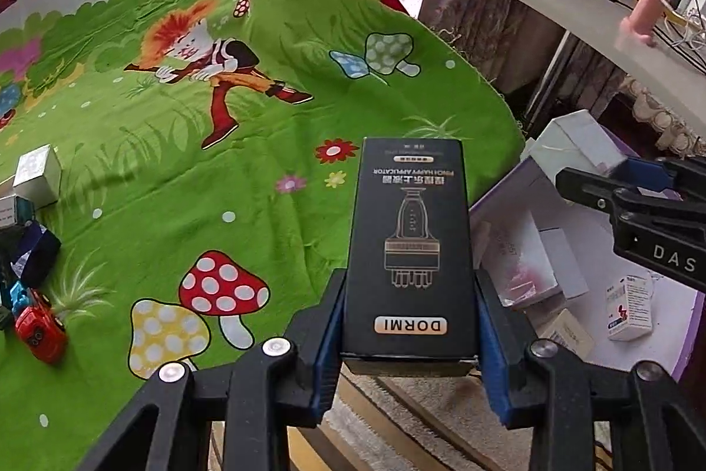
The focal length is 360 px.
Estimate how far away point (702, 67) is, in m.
0.480
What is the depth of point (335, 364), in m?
0.084
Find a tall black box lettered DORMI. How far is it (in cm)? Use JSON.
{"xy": [409, 320], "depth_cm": 9.5}
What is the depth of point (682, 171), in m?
0.173
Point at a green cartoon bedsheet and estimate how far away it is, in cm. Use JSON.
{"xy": [206, 75], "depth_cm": 33.8}
